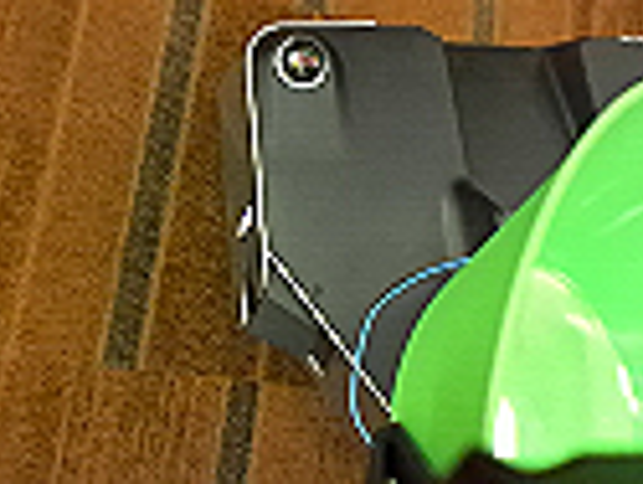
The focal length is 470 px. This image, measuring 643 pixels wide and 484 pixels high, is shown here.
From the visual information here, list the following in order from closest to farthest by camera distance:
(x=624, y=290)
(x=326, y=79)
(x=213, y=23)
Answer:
(x=624, y=290) < (x=326, y=79) < (x=213, y=23)

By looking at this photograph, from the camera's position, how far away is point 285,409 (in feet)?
2.431

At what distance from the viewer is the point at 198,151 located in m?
0.747

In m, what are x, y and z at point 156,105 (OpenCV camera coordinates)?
(-0.261, -0.216, 0.740)

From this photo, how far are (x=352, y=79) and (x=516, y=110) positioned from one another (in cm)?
22.2

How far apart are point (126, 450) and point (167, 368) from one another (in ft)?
0.422

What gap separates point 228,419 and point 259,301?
38.4cm

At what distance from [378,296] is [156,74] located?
547 mm

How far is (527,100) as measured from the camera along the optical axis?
0.577 m

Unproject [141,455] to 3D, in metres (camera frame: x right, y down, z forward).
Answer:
(-0.266, 0.316, 0.689)

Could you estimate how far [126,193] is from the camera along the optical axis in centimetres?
71.8

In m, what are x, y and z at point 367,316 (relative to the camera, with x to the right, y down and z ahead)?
(0.041, 0.067, 0.415)

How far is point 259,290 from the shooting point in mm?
418

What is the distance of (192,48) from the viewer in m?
0.760

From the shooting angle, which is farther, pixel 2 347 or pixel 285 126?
pixel 2 347

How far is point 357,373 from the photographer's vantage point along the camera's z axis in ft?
1.317

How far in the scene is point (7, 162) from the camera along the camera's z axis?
688 mm

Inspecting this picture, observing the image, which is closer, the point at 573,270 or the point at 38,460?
the point at 573,270

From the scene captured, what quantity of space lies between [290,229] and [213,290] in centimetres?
34.6

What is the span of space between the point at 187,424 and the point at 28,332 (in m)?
0.266

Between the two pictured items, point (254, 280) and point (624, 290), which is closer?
point (624, 290)

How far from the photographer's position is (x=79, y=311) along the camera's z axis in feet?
2.261

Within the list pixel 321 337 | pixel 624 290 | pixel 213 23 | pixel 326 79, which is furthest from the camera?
pixel 213 23
